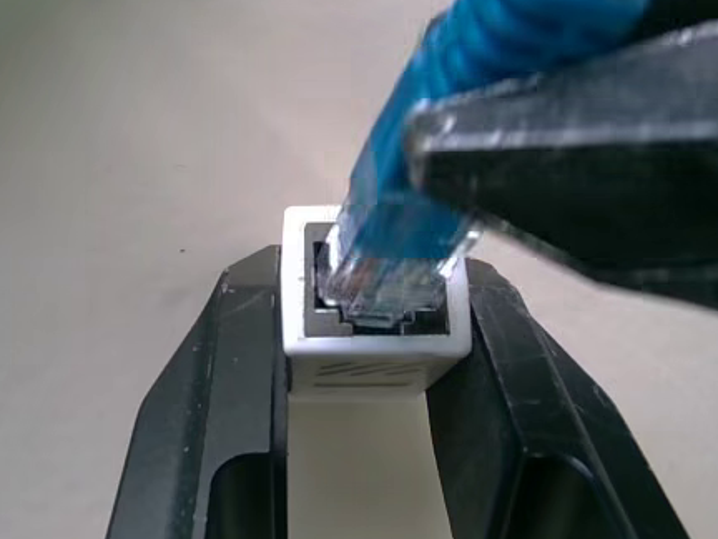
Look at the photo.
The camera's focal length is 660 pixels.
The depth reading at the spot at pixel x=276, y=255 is 90 mm.
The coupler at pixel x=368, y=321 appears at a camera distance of 75 mm.
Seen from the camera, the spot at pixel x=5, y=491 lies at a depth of 89 mm.
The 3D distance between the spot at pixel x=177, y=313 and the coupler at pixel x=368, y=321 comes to 38 mm.
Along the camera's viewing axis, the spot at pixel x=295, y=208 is 80 mm out.
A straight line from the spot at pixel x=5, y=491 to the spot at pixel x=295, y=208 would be 58 mm long.
